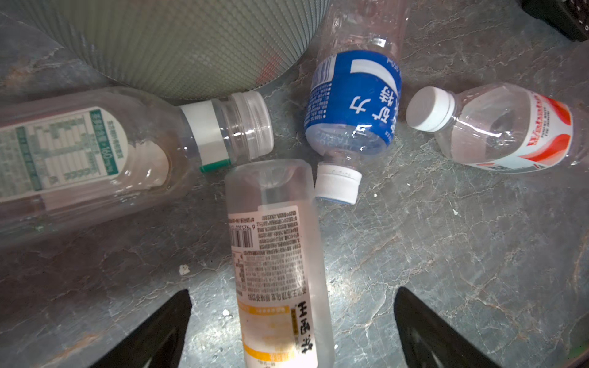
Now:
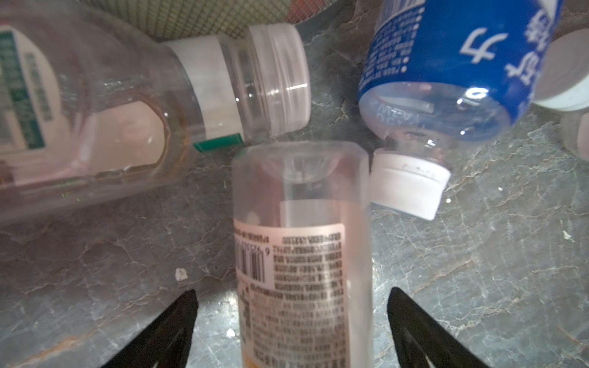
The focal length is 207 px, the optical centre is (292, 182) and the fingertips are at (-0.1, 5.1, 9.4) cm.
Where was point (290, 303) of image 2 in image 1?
[269, 256]
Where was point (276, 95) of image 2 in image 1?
[251, 133]
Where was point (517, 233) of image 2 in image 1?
[424, 214]
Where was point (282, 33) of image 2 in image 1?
[252, 97]
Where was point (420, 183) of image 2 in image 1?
[343, 180]
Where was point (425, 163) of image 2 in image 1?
[345, 168]
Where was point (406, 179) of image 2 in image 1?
[335, 179]
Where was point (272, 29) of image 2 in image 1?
[246, 94]
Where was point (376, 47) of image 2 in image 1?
[310, 102]
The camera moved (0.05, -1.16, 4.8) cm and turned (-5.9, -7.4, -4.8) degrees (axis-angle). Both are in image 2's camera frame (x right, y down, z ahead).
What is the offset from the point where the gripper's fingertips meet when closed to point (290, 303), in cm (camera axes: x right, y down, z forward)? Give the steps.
In image 1: (269, 256)
Lens distortion: small
Corrected for the turn = (269, 256) rotated by (5.9, 7.4, 4.8) degrees = (291, 231)
Parallax in y = 231 - 303 = -72 px
Pixels from centre = 231 - 182 = 49 px
Depth = (focal length * move down - pixels from centre * move ahead) / parallax = (207 * (-1.16) - 49 * 4.8) / (-72) = (-240.12 - 235.2) / (-72) = -475.32 / (-72) = 6.6 cm
Right of the camera: about -0.1 cm
Down from the camera: about 3.6 cm
From the fingertips = (right, down, depth) - fingertips = (-0.1, 3.6, 6.6) - (-0.1, 5.1, 9.4) = (0.0, -1.5, -2.8) cm
Between the fingers? no
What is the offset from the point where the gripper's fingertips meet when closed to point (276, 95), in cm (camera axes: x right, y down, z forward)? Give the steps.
In image 1: (251, 133)
Lens distortion: small
Corrected for the turn = (251, 133) rotated by (5.9, 7.4, 4.8) degrees = (283, 109)
Parallax in y = 109 - 95 = 14 px
Pixels from centre = 109 - 182 = -73 px
Depth = (focal length * move down - pixels from centre * move ahead) / parallax = (207 * (-1.16) - (-73) * 4.8) / 14 = (-240.12 - (-350.4)) / 14 = 110.28 / 14 = 7.9 cm
Right of the camera: about -0.6 cm
Down from the camera: about -3.1 cm
From the fingertips = (right, down, depth) - fingertips = (-0.6, -3.1, 7.9) - (-0.1, 5.1, 9.4) = (-0.5, -8.2, -1.5) cm
Between the fingers? no
